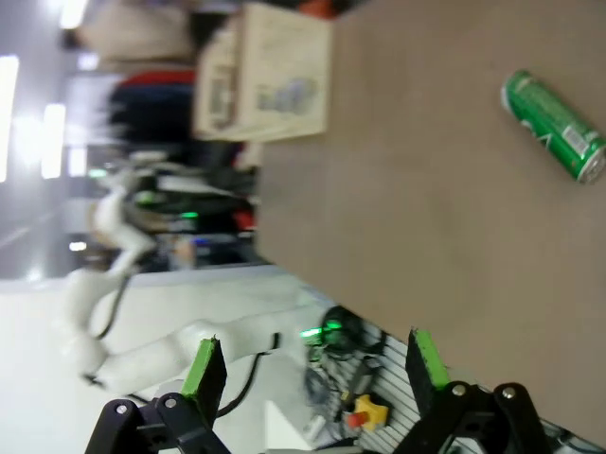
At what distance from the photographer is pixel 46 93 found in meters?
1.714

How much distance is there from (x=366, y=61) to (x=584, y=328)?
0.542 meters

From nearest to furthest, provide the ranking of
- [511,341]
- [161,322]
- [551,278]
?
[551,278]
[511,341]
[161,322]

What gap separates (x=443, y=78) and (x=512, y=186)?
187mm

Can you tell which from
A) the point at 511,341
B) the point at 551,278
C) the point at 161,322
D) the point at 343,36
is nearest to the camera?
the point at 551,278

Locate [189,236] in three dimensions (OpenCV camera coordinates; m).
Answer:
(-0.827, 0.017, 2.328)

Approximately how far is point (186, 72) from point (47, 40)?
129.8cm

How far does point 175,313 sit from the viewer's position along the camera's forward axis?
1.502 m

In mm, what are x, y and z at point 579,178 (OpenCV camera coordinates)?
(256, -53, 250)

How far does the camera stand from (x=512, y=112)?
0.982 ft

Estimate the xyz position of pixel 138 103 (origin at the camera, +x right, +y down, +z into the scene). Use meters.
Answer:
(-0.790, -0.614, 1.403)

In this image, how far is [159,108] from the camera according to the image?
4.752ft

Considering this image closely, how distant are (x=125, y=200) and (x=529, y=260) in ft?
2.972

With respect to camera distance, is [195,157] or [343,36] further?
[195,157]

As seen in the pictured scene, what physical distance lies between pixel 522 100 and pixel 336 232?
0.446 metres

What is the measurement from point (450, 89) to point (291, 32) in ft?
1.165

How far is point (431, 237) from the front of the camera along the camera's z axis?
0.468 metres

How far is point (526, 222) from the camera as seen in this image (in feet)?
1.110

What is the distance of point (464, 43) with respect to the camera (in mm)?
384

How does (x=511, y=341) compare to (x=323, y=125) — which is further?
(x=323, y=125)

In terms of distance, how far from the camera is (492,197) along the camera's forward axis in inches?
14.86

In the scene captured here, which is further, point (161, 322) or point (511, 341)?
point (161, 322)

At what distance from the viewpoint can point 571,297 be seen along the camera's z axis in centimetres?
29.0
